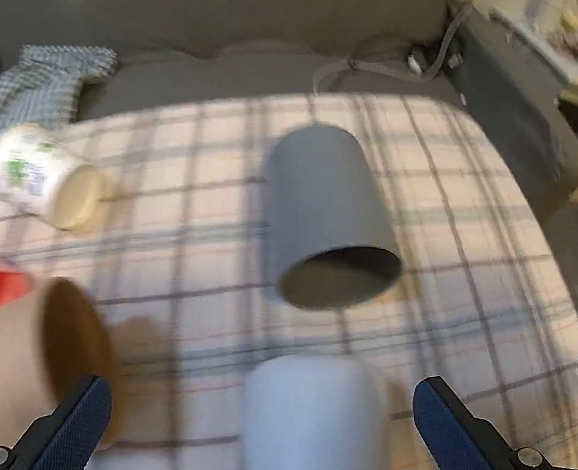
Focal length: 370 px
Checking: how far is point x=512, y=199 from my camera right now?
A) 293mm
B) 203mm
A)

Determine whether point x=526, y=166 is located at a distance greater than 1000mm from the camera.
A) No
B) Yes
A)

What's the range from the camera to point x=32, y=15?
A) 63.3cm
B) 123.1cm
A)

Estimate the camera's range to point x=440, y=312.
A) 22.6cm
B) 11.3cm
A)

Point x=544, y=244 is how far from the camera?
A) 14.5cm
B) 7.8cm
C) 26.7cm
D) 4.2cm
C)

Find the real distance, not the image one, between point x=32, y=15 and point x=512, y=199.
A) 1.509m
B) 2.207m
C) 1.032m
C)

